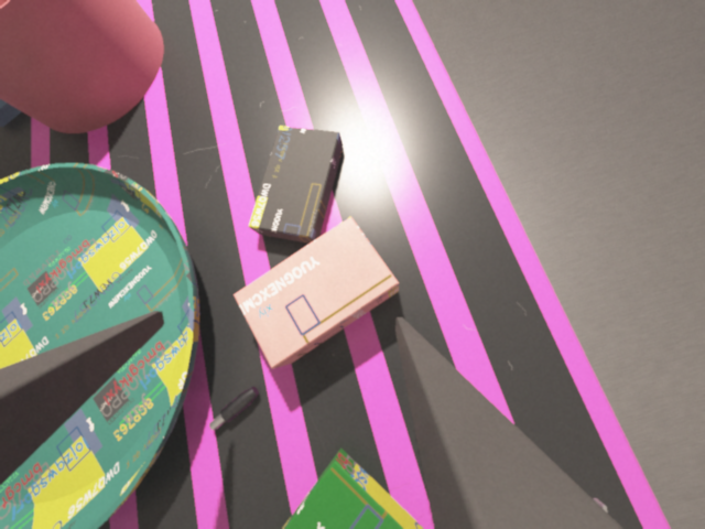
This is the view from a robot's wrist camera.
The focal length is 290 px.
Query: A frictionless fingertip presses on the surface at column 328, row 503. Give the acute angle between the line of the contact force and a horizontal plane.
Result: 90°
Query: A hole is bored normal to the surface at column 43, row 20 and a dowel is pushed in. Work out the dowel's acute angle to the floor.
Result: 0°
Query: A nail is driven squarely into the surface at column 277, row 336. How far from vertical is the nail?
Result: 0°
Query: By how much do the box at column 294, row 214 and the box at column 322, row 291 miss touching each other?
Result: 0.3 inches
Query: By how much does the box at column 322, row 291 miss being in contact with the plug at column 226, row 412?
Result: 1.0 inches
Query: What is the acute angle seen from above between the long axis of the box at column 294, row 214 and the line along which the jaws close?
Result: 79°
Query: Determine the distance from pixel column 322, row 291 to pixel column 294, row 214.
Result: 2.3 inches
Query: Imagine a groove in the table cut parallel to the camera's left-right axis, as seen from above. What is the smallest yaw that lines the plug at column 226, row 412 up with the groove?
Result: 39°
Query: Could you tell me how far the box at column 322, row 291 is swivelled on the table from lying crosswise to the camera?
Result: 33°
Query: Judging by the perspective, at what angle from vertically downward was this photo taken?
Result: 16°
